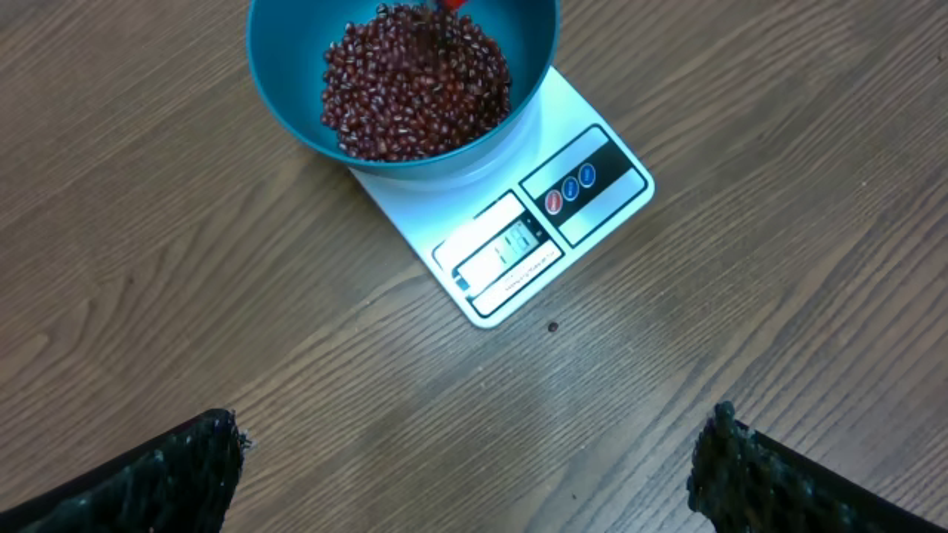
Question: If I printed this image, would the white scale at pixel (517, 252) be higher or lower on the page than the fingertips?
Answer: Higher.

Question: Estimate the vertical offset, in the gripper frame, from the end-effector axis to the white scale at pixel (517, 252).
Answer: Down by 0.054 m.

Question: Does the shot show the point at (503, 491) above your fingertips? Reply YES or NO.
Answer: NO.

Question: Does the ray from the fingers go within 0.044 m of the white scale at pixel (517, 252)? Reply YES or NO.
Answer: NO.

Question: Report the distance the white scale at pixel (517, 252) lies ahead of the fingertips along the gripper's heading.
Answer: 0.211 m.

